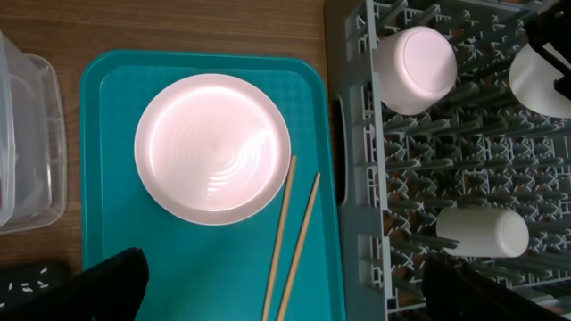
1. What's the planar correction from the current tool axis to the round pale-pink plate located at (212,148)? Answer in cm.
9.4 cm left, then 7.5 cm down
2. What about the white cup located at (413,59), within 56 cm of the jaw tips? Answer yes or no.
yes
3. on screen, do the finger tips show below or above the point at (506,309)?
above
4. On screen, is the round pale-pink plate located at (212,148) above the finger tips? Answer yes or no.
yes
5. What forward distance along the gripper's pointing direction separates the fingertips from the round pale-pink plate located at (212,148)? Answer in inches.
approximately 10.5 in
